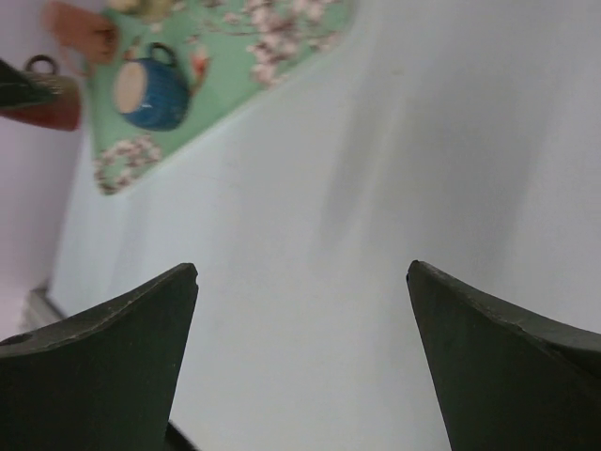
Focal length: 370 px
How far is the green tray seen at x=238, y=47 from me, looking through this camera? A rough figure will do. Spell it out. forty-two centimetres
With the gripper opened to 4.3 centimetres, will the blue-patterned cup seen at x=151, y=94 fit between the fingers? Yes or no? no
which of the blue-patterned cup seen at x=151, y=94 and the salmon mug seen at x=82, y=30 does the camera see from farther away the salmon mug
